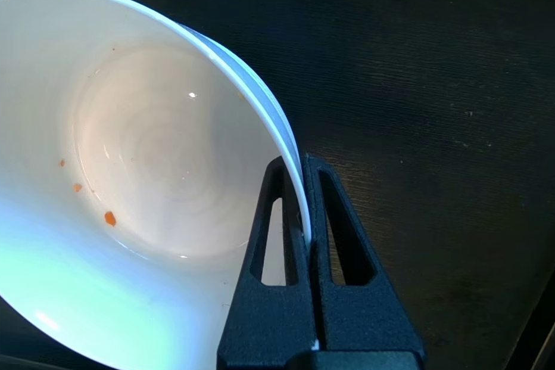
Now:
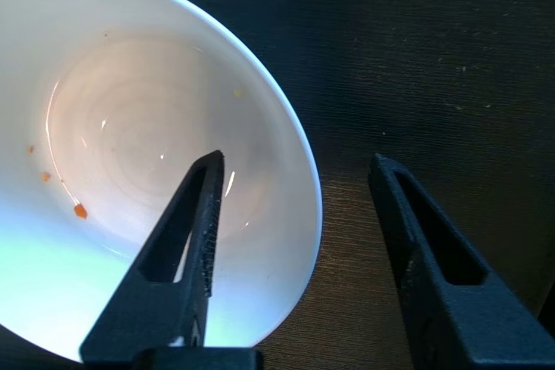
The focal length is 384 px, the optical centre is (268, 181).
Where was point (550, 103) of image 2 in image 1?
[541, 146]
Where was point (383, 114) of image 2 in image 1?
[401, 146]
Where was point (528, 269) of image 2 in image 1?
[518, 285]
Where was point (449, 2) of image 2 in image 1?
[461, 59]
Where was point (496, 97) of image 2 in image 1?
[496, 138]
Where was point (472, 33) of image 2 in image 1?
[479, 85]
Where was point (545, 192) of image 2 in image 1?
[534, 219]
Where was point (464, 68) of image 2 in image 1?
[471, 113]
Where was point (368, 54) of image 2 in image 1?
[392, 96]
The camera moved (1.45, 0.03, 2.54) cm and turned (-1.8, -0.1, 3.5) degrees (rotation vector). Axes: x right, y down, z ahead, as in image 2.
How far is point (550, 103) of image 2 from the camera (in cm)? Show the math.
In image 1: (541, 146)
Lens distortion: small
Corrected for the turn = (541, 146) rotated by (1.8, 0.1, -3.5) degrees = (540, 117)
Parallax in y = 117 - 103 = 14 px
Pixels from centre = 117 - 181 = -64 px
Depth = (focal length · move down - pixels from centre · move ahead) / parallax = (384 · 0.03 - (-64) · 2.54) / 14 = (11.52 - (-162.56)) / 14 = 174.08 / 14 = 12.4 cm
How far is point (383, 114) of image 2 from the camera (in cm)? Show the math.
In image 1: (401, 146)
Lens distortion: small
Corrected for the turn = (401, 146) rotated by (1.8, 0.1, -3.5) degrees = (399, 126)
Parallax in x = 399 - 383 = 16 px
Pixels from centre = 399 - 268 = 131 px
Depth = (focal length · move right - pixels from centre · move ahead) / parallax = (384 · 1.45 - 131 · 2.54) / 16 = (556.8 - 332.74) / 16 = 224.06 / 16 = 14.0 cm
